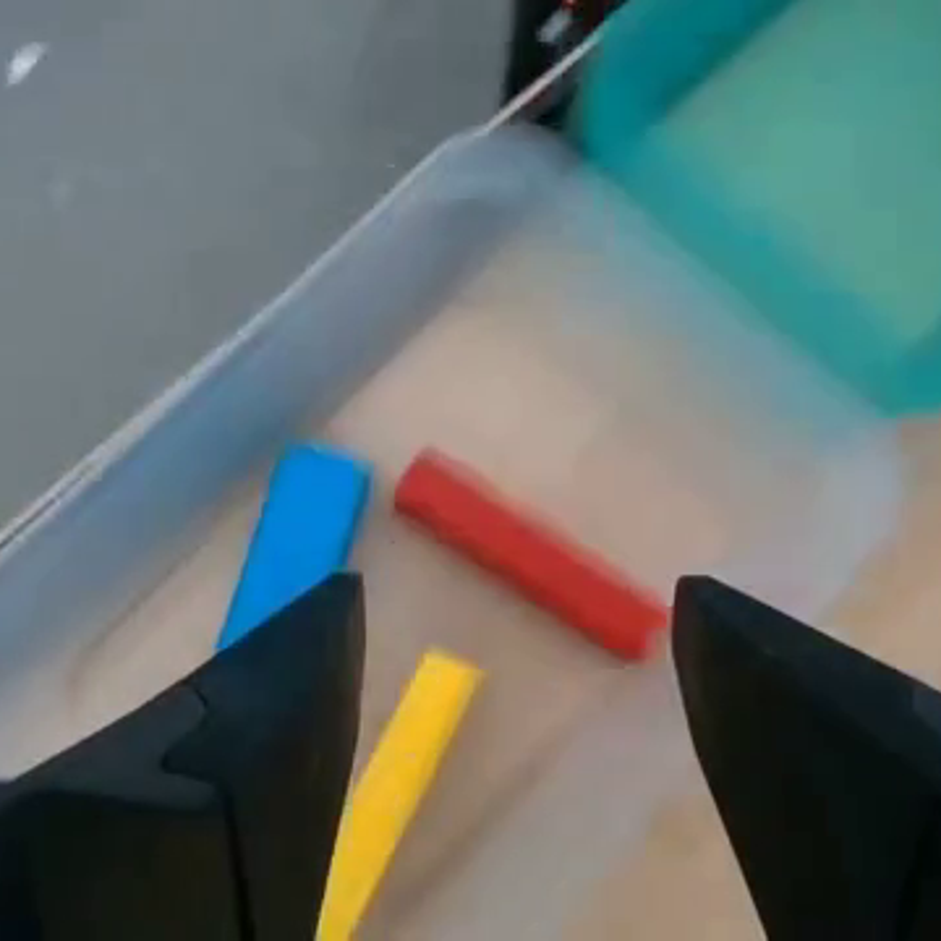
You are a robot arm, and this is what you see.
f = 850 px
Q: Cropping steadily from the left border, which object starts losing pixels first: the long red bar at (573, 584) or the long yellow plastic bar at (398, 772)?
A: the long yellow plastic bar
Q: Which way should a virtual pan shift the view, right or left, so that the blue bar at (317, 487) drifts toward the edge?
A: right
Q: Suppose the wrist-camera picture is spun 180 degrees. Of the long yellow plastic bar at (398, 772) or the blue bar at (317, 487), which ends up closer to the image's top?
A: the long yellow plastic bar
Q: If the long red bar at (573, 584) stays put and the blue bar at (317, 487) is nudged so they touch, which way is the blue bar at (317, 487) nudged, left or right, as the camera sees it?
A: right
